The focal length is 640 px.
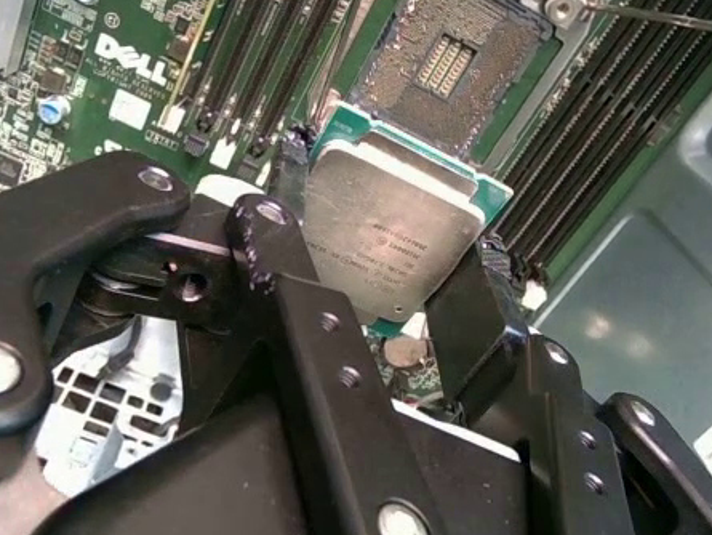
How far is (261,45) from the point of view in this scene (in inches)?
8.57

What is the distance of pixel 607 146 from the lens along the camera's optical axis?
0.24 metres

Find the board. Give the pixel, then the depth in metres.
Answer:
(68, 85), 0.226 metres

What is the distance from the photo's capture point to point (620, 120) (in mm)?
231

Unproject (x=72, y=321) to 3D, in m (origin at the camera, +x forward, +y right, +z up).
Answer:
(0.097, -0.044, -0.008)

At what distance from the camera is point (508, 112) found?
0.23m

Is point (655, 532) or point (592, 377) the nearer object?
point (655, 532)

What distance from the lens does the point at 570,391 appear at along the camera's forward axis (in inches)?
4.32

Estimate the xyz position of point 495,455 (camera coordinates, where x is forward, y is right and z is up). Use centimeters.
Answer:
(9.3, 2.0, -2.7)

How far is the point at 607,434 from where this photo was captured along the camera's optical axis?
10.2 cm

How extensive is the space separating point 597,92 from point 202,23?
0.466ft

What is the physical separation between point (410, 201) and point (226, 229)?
47 millimetres

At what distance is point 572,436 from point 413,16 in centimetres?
16.2

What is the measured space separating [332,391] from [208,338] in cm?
4.3

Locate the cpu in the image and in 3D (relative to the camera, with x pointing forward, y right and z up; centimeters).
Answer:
(391, 237), at (14.7, 0.8, 0.7)

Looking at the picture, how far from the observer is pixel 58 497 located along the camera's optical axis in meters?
0.06

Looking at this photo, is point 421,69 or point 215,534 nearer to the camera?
point 215,534

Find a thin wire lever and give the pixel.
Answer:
(676,21)

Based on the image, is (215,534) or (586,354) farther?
(586,354)

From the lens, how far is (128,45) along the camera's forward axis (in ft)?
0.72
